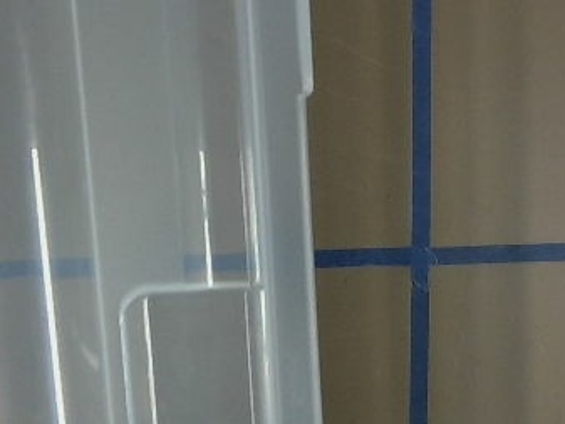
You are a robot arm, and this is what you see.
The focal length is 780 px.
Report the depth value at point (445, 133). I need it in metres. 0.407 m
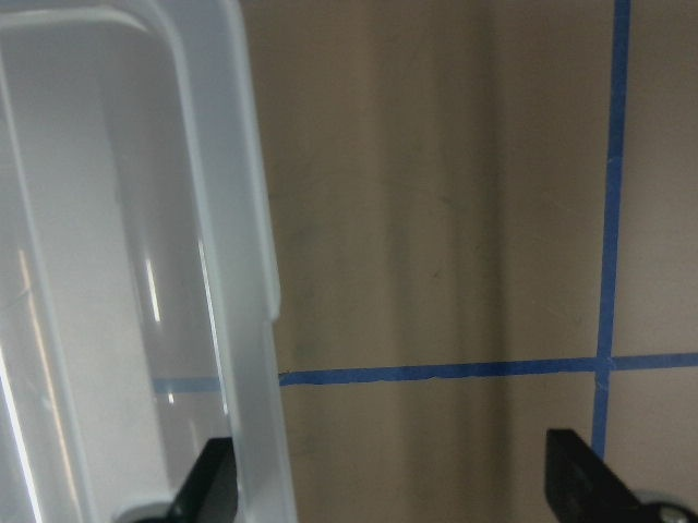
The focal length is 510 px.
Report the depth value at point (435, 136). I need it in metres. 0.310 m
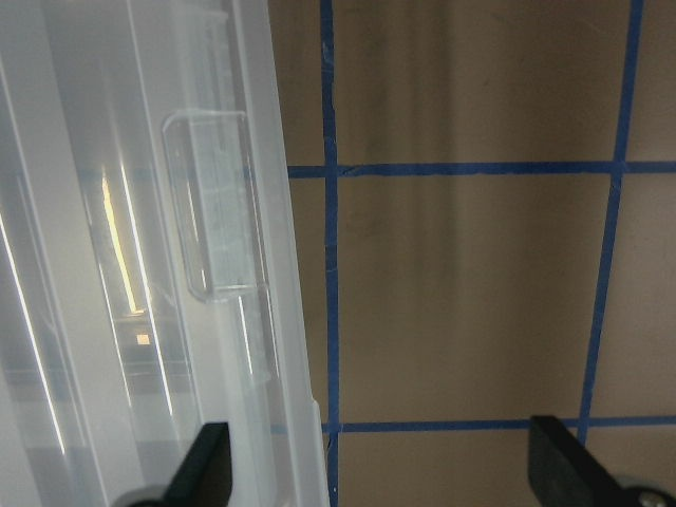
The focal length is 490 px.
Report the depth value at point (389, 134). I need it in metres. 0.395 m
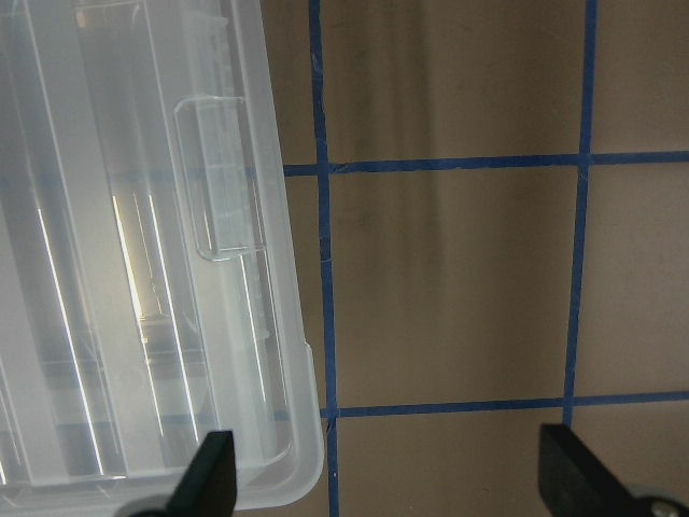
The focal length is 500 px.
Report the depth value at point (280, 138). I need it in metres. 0.441 m
